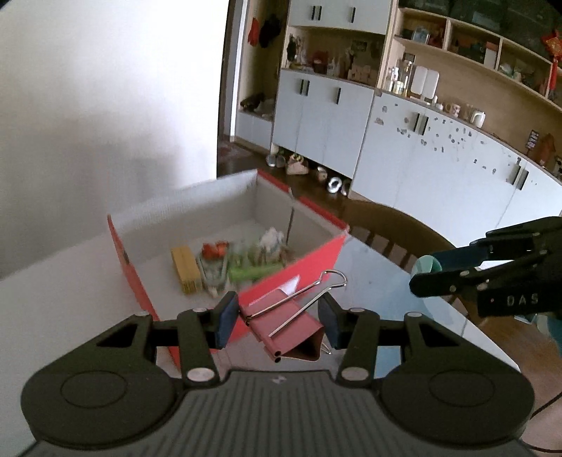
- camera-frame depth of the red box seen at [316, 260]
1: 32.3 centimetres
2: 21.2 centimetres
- 1
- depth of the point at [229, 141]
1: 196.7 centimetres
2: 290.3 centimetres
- 2
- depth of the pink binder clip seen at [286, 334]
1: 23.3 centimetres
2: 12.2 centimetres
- 2
